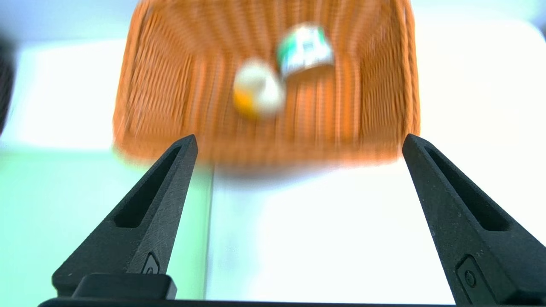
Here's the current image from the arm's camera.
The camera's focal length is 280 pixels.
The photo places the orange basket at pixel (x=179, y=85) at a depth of 13.9 in.
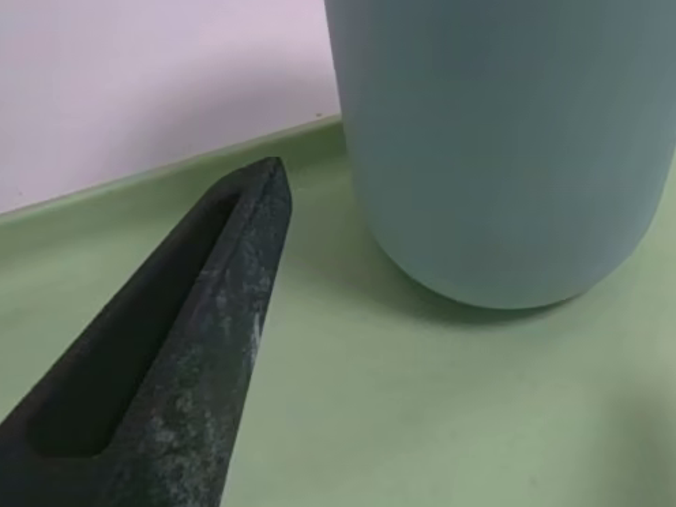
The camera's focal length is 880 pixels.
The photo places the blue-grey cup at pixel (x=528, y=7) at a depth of 4.6 in.
